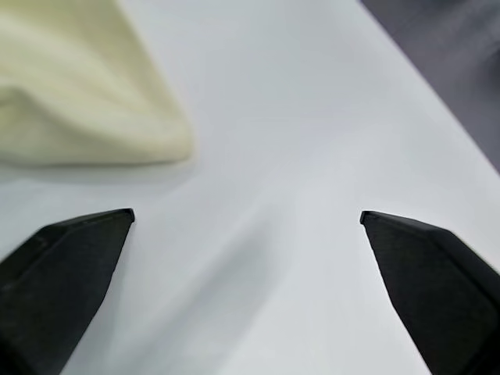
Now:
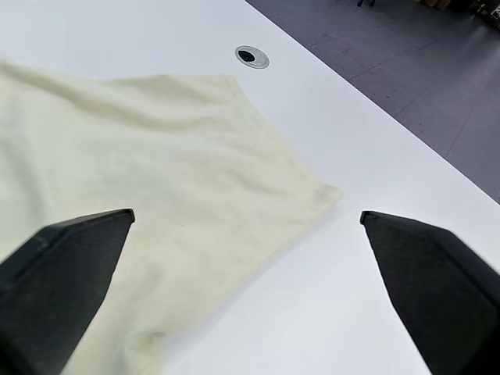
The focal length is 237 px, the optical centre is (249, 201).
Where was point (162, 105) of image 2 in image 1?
out of view
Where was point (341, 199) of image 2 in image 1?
[255, 209]
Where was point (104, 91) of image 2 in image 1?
out of view
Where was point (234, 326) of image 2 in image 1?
out of view
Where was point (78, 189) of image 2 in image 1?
out of view
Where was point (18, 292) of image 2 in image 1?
on the gripper
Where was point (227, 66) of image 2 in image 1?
out of view
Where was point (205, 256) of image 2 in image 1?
out of view
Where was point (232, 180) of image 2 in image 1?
out of view
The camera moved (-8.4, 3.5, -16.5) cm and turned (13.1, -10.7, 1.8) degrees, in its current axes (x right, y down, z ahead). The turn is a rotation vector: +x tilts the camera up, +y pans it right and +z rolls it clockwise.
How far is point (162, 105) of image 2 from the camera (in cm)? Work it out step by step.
In image 1: out of view, so can't triangulate
Estimated depth ≈ 28.8 cm
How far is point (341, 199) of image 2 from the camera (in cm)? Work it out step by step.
In image 1: (255, 209)
Lens distortion: small
Corrected for the turn = (255, 209) rotated by (-13.1, 10.7, -1.8) degrees = (302, 265)
Disparity in y = 265 - 199 = 66 px
Pixels from centre = 265 - 201 = 64 px
Depth = (focal length * move down - pixels from centre * move ahead) / disparity = (237 * 3.5 - 64 * (-16.5)) / 66 = (829.5 - (-1056)) / 66 = 1885.5 / 66 = 28.6 cm
